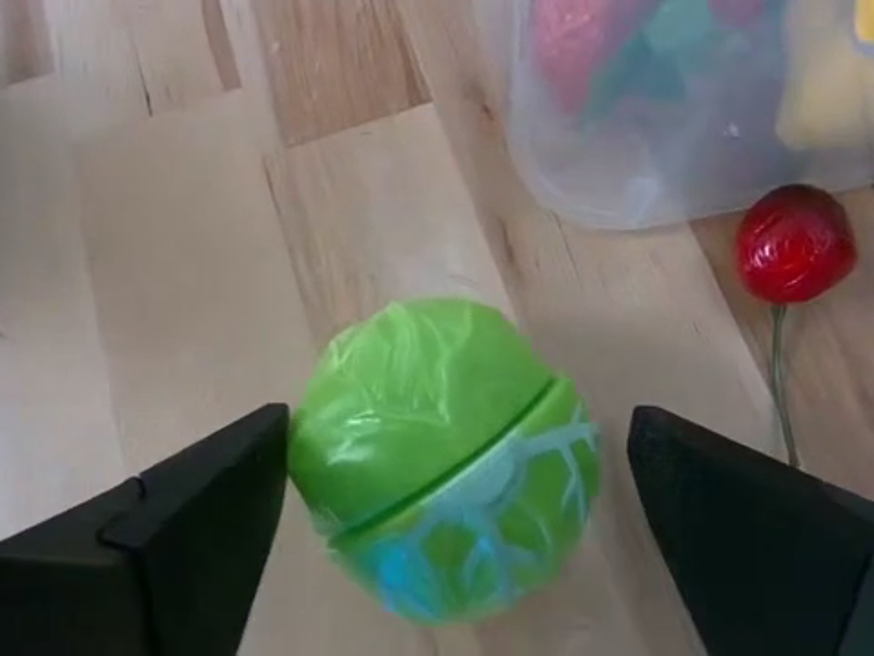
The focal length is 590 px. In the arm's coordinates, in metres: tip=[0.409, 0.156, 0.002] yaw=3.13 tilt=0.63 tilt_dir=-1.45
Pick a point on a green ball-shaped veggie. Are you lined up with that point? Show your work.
Green ball-shaped veggie: pixel (443, 456)
Spot straight below the gripper: (474, 436)
Error right in the image ~ -0.004 m
Error up in the image ~ -0.005 m
Image right, in the arm's axes = (cos(yaw), sin(yaw)) = (cos(3.13), sin(3.13)) = (-1.000, 0.012)
Image up, in the arm's axes = (-sin(yaw), cos(yaw)) = (-0.012, -1.000)
Move = error right * image right + error up * image up = -0.004 * (-1.000, 0.012) + (-0.005) * (-0.012, -1.000) = (0.004, 0.005) m
Target = tip + move = (0.409, 0.156) + (0.004, 0.005) = (0.413, 0.161) m
Distance to move = sqrt(0.004**2 + 0.005**2) = 0.006 m
Lined up (within 0.02 m)? 0.006 < 0.02, so yes
